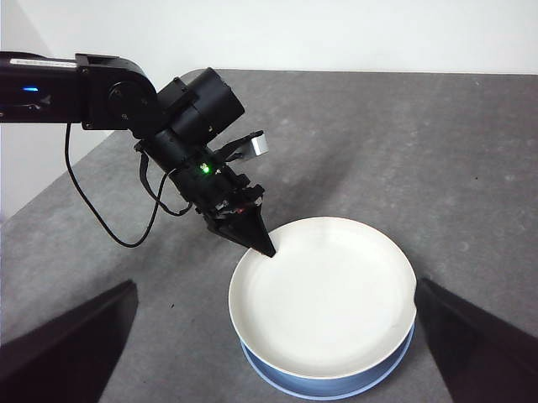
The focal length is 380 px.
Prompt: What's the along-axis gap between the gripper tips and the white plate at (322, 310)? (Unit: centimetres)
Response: 24.5 centimetres

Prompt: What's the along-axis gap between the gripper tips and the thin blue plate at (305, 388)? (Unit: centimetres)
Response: 17.7 centimetres

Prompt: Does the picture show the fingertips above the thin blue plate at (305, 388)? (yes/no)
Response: Yes

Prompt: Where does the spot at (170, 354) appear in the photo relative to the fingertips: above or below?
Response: Below

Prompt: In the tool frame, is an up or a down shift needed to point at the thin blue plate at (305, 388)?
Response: Down

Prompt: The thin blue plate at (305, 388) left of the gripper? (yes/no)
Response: No

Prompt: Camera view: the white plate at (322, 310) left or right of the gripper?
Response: Right

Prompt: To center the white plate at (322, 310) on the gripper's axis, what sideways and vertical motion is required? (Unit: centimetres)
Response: 5.1 centimetres to the right / 19.5 centimetres down

